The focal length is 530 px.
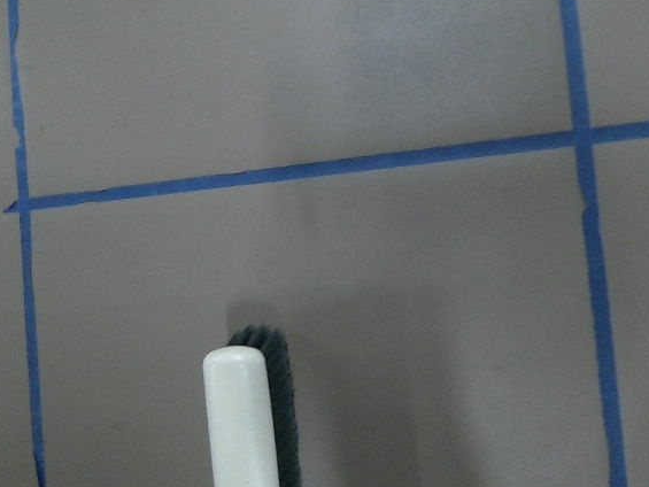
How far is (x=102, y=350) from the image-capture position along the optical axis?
1.296 feet

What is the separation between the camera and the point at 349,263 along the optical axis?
13.93 inches

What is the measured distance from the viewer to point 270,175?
0.367 meters

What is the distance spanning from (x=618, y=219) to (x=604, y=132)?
53 millimetres

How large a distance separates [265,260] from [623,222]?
226mm

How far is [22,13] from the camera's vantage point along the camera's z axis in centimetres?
41.3

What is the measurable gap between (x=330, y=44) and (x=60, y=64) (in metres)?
0.211

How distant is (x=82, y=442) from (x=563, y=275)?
36.0 cm

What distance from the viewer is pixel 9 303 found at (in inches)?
16.27

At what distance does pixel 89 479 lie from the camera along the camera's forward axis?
39.7 cm

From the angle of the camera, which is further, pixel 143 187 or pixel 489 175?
pixel 143 187

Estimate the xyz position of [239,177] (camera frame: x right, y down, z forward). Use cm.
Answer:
(-6.0, -4.6, 37.2)

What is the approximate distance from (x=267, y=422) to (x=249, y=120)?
0.200 metres

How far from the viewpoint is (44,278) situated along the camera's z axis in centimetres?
40.6

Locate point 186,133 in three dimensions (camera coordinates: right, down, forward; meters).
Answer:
(-0.099, -0.079, 0.381)

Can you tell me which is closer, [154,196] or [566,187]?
[566,187]

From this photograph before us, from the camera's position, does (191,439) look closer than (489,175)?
No

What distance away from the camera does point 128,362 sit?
390 mm

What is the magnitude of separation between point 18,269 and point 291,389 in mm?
234

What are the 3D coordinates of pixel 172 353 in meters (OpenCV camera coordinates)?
(-0.109, 0.079, 0.382)

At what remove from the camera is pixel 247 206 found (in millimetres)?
370
